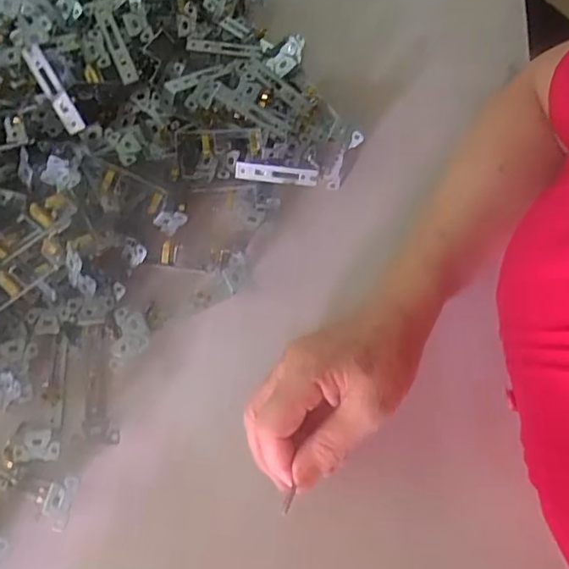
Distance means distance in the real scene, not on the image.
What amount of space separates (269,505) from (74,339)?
197 mm

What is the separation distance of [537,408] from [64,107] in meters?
0.370

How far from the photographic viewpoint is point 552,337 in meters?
0.282

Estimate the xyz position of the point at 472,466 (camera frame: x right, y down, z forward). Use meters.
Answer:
(0.140, 0.133, 0.435)

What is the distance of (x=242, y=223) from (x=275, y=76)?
5.35 inches

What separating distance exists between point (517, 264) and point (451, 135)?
0.224 meters

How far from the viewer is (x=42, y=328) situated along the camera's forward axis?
424mm

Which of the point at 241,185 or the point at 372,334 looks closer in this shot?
the point at 372,334

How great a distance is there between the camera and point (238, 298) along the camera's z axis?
44.3 cm

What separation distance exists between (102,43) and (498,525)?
0.481 m

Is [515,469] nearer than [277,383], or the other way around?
[277,383]

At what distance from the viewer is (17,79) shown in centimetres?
42.9

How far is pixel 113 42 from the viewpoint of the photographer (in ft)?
1.437

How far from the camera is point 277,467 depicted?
365 millimetres

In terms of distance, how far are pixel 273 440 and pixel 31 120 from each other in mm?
295

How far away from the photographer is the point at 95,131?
43.0 centimetres

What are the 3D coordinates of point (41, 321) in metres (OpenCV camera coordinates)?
(-0.184, 0.026, 0.424)

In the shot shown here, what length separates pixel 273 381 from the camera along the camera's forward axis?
37.9 centimetres

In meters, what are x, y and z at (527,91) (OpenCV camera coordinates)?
(0.191, -0.152, 0.416)

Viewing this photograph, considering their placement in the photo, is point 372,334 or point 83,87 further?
point 83,87

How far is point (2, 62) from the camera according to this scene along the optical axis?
401mm
